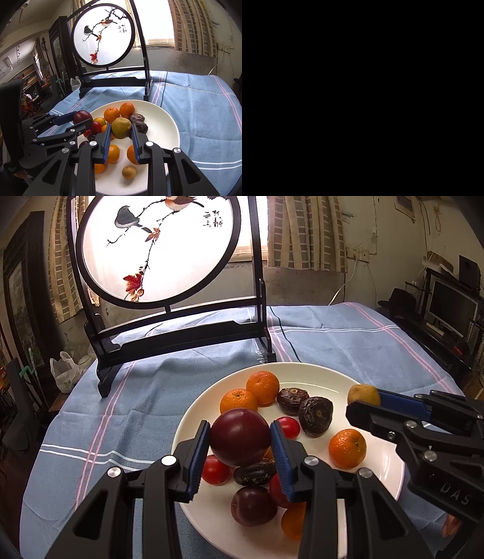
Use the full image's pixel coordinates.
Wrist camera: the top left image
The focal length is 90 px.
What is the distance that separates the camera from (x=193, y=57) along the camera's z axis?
2.112ft

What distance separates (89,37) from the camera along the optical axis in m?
0.306

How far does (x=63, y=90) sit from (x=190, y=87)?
2.018 m

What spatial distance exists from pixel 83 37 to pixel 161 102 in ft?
1.374

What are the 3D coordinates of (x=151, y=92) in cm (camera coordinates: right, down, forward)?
(12.1, -4.1, 36.0)

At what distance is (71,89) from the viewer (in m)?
1.510

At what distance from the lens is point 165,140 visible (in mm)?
172

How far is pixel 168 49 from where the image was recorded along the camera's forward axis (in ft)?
2.421

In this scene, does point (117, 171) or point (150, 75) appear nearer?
point (117, 171)

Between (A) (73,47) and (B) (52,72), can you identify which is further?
(B) (52,72)

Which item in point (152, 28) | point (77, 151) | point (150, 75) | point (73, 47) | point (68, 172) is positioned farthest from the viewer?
point (152, 28)

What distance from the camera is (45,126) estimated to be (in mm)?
122

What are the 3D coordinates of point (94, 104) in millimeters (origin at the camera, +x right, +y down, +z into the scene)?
(-111, 8, 374)

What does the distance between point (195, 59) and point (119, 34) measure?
0.854 m

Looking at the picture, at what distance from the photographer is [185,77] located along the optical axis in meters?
0.391

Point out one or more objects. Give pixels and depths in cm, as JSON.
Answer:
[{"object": "yellow-green pear", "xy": [121, 127], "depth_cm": 10.9}, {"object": "plate", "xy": [163, 130], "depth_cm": 19.5}, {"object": "small brown round fruit", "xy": [129, 172], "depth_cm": 12.4}]

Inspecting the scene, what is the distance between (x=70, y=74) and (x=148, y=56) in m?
1.217

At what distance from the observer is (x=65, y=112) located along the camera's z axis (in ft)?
1.225
